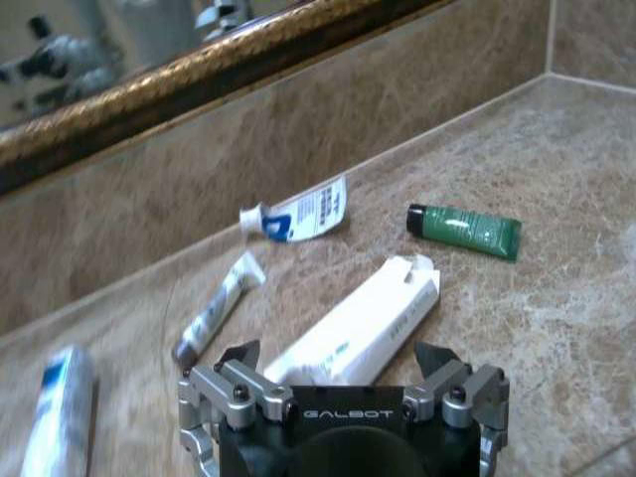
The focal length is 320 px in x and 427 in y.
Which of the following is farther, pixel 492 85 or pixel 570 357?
pixel 492 85

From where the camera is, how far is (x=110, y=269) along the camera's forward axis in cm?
44.4

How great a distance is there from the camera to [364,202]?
0.418 metres

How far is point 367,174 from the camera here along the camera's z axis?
1.524 feet

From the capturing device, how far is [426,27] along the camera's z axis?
1.457ft

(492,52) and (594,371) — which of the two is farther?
(492,52)

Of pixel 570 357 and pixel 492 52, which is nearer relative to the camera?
pixel 570 357

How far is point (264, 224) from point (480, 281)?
0.841 feet

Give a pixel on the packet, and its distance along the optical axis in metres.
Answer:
(358, 325), 0.240 metres

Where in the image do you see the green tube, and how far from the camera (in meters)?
(464, 228), 0.303 meters

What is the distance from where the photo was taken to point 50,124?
360 mm

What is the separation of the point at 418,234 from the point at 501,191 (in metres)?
0.107

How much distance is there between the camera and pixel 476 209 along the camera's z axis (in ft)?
1.133

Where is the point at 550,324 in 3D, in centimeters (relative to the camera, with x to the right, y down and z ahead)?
(16.8, 4.3, 23.6)

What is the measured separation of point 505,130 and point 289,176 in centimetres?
30.1

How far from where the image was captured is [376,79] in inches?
17.75

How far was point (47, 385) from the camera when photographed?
282 mm

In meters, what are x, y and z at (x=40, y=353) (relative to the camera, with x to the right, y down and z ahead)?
(-0.343, 0.099, 0.394)

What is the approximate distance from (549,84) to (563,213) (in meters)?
0.274
